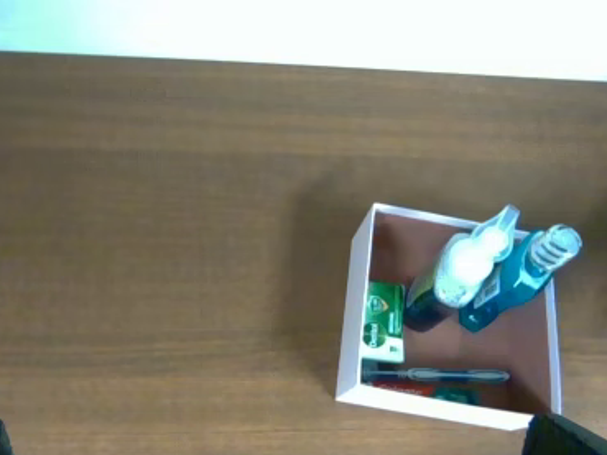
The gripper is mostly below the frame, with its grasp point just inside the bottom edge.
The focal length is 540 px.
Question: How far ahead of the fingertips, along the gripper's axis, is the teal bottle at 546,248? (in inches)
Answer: 13.8 inches more.

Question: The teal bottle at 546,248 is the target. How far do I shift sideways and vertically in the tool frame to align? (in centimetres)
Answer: Move the gripper 23.5 centimetres to the right and 12.6 centimetres down.

